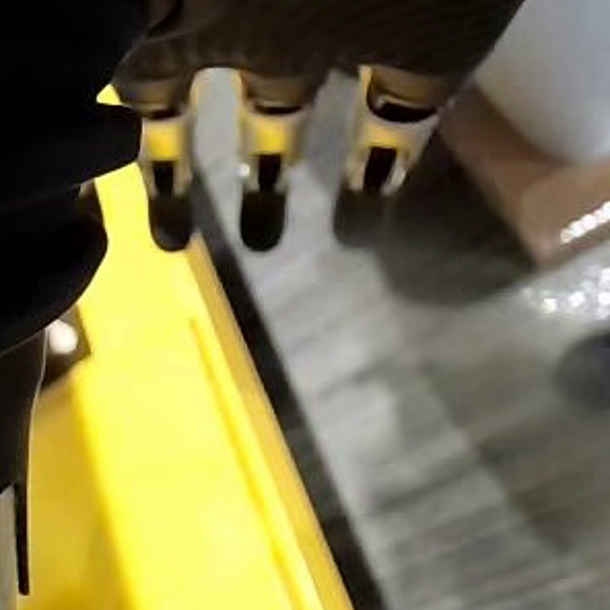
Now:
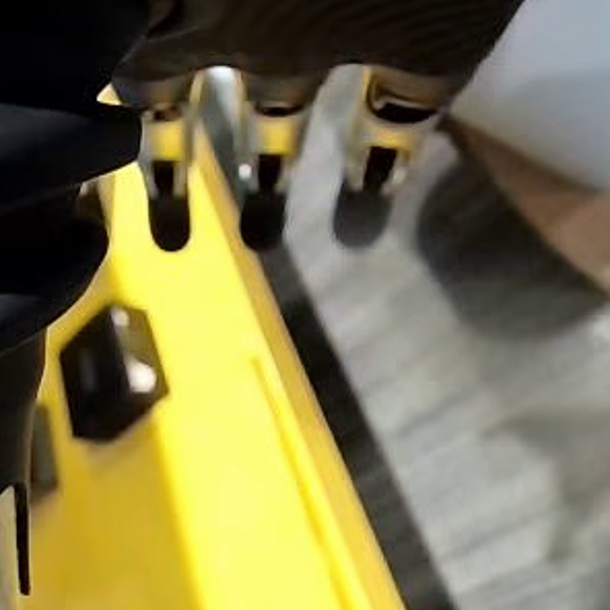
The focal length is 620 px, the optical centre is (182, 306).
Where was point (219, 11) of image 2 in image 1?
on the gripper
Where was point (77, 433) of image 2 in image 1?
out of view
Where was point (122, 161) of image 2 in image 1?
on the gripper
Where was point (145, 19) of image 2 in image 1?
on the gripper
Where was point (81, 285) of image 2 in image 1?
on the gripper
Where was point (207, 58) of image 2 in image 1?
on the gripper
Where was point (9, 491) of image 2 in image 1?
on the gripper
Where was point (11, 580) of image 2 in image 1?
on the gripper
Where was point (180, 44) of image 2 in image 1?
on the gripper
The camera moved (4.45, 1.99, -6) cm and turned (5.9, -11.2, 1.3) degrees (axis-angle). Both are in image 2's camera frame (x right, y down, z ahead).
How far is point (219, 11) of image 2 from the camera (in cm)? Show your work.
In image 1: it moves with the camera, so can't triangulate
Estimated depth ≈ 6.9 cm
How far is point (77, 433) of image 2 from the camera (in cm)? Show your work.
In image 1: out of view, so can't triangulate
Estimated depth ≈ 58.8 cm
